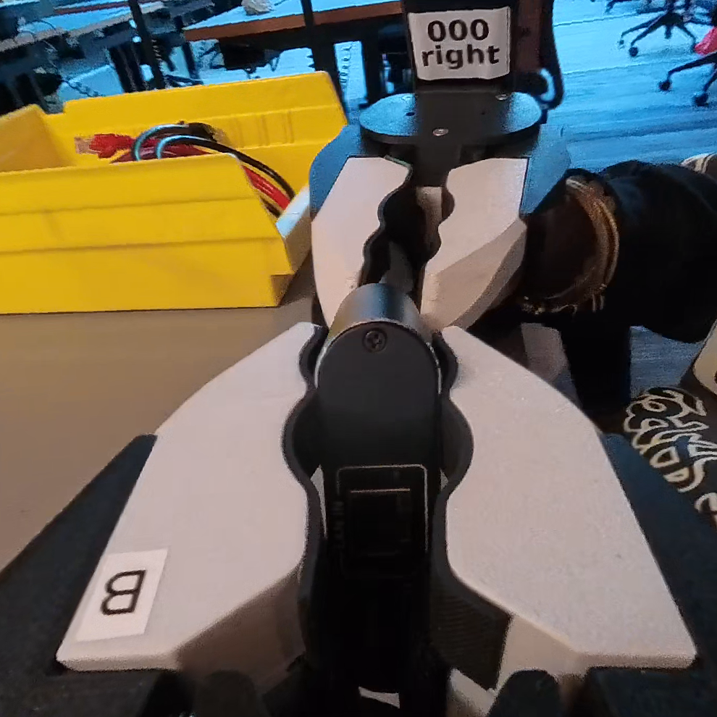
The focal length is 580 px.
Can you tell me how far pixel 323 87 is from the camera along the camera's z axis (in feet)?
1.553

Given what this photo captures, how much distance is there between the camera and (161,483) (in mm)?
85

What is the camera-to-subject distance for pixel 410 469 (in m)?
0.103

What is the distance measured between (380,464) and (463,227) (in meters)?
0.098

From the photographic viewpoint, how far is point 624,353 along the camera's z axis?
347mm

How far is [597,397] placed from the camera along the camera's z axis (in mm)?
293

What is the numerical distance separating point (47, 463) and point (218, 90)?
344mm

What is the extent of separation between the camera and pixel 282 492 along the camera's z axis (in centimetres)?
8.3

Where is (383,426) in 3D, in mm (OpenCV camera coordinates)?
(5, 12, 101)

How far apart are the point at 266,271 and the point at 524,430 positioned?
0.293 m

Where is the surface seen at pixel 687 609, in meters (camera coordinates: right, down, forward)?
(0.038, 0.029, 0.064)

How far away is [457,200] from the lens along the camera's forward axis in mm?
189

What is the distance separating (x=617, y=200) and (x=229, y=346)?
0.229 meters

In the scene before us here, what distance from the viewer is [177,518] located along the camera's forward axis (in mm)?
79

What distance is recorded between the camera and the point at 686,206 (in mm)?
302

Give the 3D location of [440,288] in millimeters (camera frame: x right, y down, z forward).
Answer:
(23, -19, 160)
